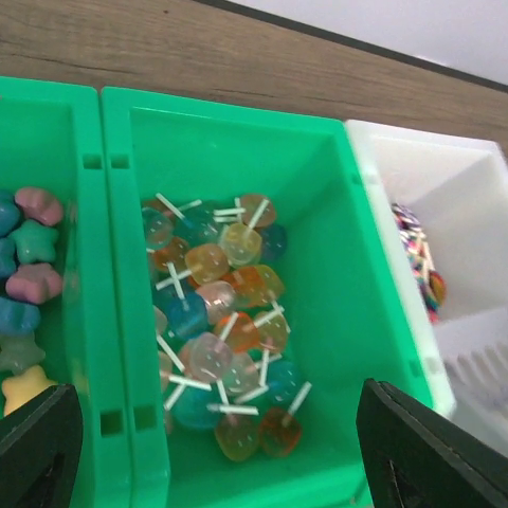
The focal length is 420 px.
Please estimate how far the white bin at (454,180) lies ahead of the gripper tips along its pointing axis. (Unit: cm) No need to be exact. Tell me briefly.
20 centimeters.
How far to the left or right of where the gripper is pointing is the white bin at (454,180) in cm? No need to be exact. Tell me briefly.
16 centimeters right or so.
